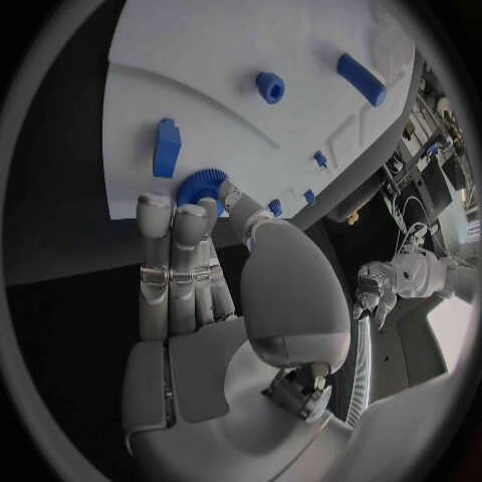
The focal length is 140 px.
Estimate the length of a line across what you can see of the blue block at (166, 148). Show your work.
Real span ~ 3.2 cm
Edges: (163, 178), (171, 118)
Span in pixels = sqrt((171 - 163)**2 + (178 - 118)**2) = 61 px
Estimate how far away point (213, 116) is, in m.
0.079
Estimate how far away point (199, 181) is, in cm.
11.1
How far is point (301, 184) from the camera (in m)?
0.221
